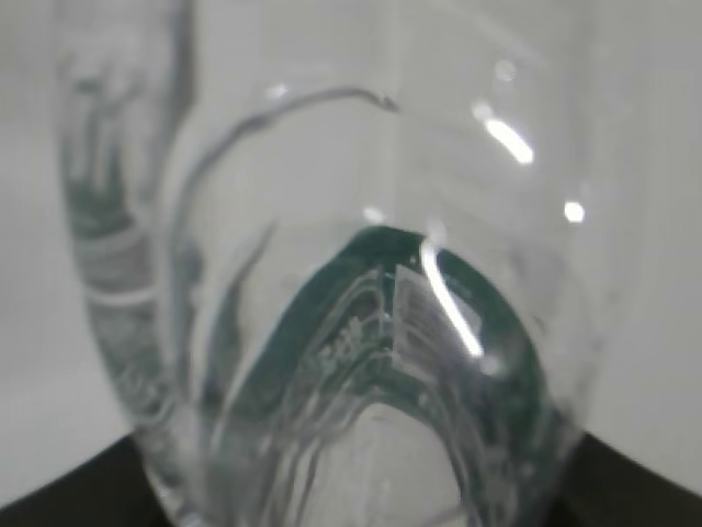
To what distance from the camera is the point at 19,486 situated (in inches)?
9.37

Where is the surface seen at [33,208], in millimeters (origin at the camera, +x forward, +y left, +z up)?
(219, 129, 15)

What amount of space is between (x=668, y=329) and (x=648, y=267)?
43mm

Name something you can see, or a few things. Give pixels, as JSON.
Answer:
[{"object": "bottle", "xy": [351, 275]}]

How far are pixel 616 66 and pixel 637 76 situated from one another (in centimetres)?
1.6

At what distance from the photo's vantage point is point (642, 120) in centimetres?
37.8

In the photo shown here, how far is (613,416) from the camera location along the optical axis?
371mm

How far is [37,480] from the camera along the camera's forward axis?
0.818 feet

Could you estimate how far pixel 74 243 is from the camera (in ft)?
0.800

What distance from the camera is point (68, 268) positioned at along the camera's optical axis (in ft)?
0.796

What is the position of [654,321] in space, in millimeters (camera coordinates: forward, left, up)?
(368, -204, -52)

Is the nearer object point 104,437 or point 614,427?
point 104,437

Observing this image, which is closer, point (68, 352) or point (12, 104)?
point (12, 104)

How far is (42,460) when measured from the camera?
248mm

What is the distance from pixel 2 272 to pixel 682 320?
0.391 metres

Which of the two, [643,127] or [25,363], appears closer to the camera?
[25,363]

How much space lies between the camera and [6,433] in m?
0.226

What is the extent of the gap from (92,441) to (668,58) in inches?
16.91
